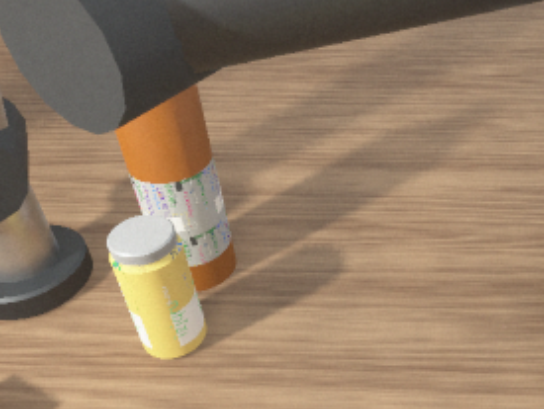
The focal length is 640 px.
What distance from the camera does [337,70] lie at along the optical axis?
47.03 inches

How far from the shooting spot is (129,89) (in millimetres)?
291

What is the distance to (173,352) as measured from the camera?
683 millimetres

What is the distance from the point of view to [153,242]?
2.025 feet

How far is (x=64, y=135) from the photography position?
1105 mm

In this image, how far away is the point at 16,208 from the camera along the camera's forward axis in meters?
0.704

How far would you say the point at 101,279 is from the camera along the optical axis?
0.811 metres
